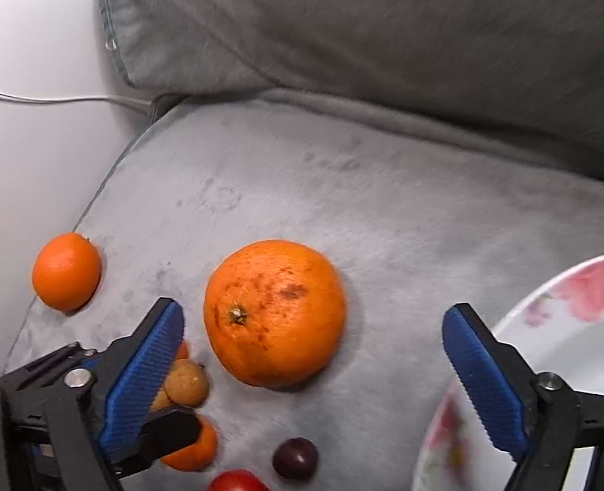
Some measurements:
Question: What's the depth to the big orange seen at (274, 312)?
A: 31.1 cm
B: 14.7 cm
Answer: B

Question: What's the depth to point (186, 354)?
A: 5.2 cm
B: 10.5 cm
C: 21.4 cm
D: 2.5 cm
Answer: C

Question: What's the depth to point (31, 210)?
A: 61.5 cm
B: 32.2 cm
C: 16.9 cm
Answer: B

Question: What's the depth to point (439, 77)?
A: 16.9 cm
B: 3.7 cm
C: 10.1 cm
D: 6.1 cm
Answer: A

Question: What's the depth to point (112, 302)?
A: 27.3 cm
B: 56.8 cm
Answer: A

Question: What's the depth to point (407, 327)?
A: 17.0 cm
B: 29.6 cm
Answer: A

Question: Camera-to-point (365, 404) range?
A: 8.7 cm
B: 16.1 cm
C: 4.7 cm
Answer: B

